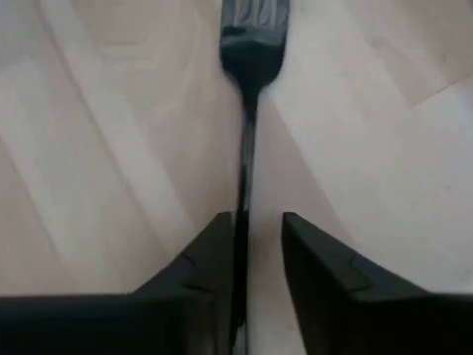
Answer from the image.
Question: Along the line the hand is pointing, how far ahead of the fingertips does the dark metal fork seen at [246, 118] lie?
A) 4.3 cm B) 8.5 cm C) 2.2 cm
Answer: C) 2.2 cm

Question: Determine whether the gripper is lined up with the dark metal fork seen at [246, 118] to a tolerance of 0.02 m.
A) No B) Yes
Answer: A) No

